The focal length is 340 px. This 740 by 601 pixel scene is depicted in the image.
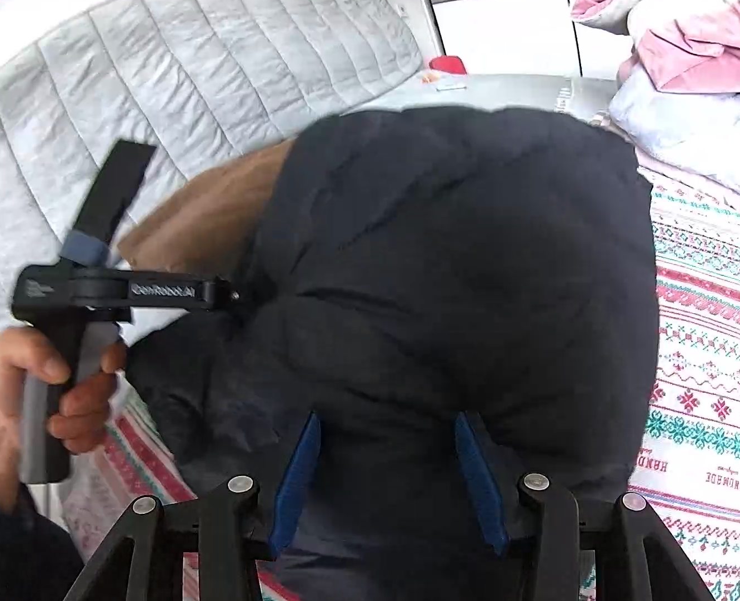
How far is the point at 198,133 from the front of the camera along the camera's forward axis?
625 mm

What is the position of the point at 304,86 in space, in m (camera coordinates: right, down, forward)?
(-0.192, -0.611, 0.828)

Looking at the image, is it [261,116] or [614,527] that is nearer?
[614,527]

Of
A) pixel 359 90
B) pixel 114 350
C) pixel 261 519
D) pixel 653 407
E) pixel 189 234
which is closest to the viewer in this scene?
pixel 261 519

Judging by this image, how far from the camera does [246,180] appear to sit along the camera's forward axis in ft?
1.681

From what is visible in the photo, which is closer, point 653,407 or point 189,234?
point 653,407

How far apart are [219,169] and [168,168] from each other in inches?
4.98

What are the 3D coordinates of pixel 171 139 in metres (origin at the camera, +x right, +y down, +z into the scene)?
(-0.420, -0.346, 0.581)

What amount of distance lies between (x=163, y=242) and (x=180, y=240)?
6.2cm

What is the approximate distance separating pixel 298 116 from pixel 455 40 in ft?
4.644

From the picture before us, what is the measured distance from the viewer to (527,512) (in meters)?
0.062

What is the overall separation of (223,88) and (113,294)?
0.705 metres

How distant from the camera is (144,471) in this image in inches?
9.41

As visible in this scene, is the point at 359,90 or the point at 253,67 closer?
the point at 253,67

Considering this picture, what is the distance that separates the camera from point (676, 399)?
0.491 feet

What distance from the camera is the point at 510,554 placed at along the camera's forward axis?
0.056 m

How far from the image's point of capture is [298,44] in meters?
0.782

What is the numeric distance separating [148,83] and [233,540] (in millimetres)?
830

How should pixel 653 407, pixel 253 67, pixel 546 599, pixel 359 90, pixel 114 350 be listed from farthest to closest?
pixel 359 90, pixel 253 67, pixel 114 350, pixel 653 407, pixel 546 599

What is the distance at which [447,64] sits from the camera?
1503 mm

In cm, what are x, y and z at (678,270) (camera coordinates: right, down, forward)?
(27.5, -3.5, 21.5)

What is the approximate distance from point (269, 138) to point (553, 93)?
767mm

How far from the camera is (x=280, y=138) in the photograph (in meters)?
0.800
